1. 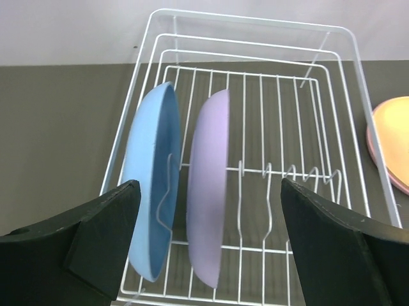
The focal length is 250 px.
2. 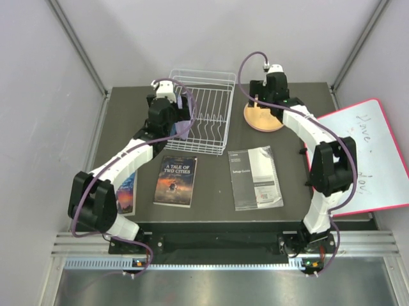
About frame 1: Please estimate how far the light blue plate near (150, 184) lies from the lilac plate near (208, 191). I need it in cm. I get 4.1cm.
